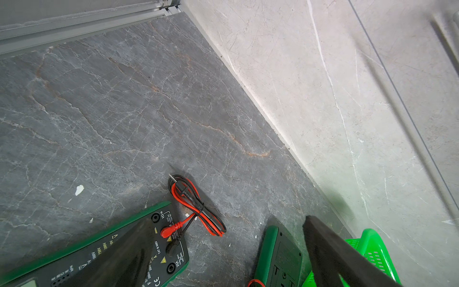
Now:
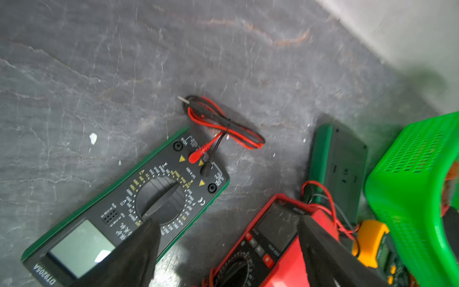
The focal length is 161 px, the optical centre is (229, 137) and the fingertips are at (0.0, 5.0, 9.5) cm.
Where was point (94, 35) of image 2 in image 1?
[123, 111]
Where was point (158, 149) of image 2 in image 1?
[137, 217]
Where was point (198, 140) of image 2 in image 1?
[173, 217]
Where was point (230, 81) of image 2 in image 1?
[209, 171]
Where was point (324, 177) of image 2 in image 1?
[267, 278]
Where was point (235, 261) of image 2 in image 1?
out of view
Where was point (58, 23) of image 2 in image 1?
[101, 95]
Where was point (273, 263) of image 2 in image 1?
out of view
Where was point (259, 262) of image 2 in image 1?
out of view
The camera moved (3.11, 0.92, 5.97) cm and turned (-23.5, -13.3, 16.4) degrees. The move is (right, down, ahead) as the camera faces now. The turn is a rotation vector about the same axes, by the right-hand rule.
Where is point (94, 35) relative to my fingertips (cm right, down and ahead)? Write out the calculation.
In image 1: (123, 111)
Lens distortion: small
Corrected for the turn = (123, 111) rotated by (23.5, 13.3, -16.4) degrees = (149, 71)
Shift in x = 149 − 94 = 55 px
Pixels from centre = 149 − 229 = -80 px
Depth = (focal length × move right − pixels from centre × move ahead) ÷ shift = (161 × 3.11 − (-80) × 5.97) ÷ 55 = (500.71 − (-477.6)) ÷ 55 = 978.31 ÷ 55 = 17.8 cm
Right of the camera ≈ -15.0 cm
Down from the camera ≈ -10.5 cm
From the fingertips = (right, down, depth) − fingertips = (-15.0, -10.5, 17.8) − (0.0, 5.0, 9.5) = (-15.0, -15.5, 8.3) cm
Between the fingers? no
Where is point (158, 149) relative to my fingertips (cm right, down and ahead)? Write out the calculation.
In image 1: (137, 217)
Lens distortion: small
Corrected for the turn = (137, 217) rotated by (23.5, 13.3, -16.4) degrees = (201, 156)
Shift in x = 201 − 158 = 43 px
Pixels from centre = 201 − 229 = -28 px
Depth = (focal length × move right − pixels from centre × move ahead) ÷ shift = (161 × 3.11 − (-28) × 5.97) ÷ 43 = (500.71 − (-167.16)) ÷ 43 = 667.87 ÷ 43 = 15.5 cm
Right of the camera = (x − centre x) × depth ÷ focal length = (158 − 229) × 15.5 ÷ 161 = -6.8 cm
Down from the camera = (y − centre y) × depth ÷ focal length = (149 − 137) × 15.5 ÷ 161 = 1.2 cm
From the fingertips = (right, down, depth) − fingertips = (-6.8, 1.2, 15.5) − (0.0, 5.0, 9.5) = (-6.8, -3.8, 6.0) cm
Between the fingers? no
